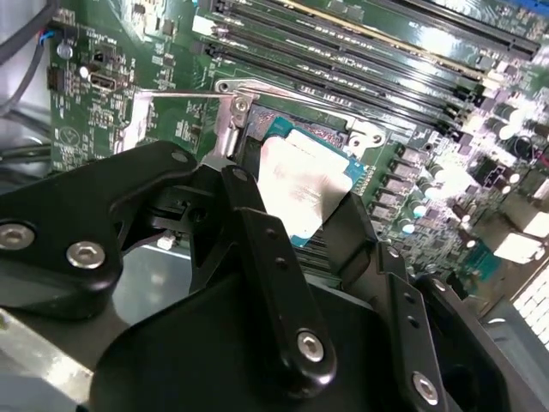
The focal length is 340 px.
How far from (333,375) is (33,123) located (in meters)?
0.25

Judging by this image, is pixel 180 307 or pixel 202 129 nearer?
pixel 180 307

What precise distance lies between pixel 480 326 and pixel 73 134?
0.754 ft

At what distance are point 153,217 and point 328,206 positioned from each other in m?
0.09

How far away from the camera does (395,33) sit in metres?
0.17

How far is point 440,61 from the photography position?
17.9 centimetres

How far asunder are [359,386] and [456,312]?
5.3 cm

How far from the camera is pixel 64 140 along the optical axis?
21.1cm

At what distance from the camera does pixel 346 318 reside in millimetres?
86

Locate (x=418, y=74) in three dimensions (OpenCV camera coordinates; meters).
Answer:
(0.078, -0.070, 0.182)

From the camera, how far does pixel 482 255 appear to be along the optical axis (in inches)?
9.31

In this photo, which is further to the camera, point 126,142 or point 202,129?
point 202,129

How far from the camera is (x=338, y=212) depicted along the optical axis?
15.8cm

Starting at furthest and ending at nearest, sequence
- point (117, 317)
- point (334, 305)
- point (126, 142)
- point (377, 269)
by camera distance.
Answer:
point (126, 142) → point (377, 269) → point (334, 305) → point (117, 317)

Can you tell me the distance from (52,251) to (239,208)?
1.91 inches

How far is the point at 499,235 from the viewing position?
0.683 ft

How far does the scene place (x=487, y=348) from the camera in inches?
3.64

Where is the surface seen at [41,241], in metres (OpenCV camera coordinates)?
(-0.042, 0.007, 0.061)

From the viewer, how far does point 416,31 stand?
17.3 centimetres

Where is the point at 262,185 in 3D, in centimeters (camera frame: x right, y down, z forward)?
(-0.5, -0.8, 15.4)

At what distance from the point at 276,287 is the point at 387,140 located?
15.7cm

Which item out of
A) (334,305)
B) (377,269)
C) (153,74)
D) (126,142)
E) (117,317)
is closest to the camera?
(117,317)

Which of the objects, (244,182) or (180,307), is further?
(244,182)
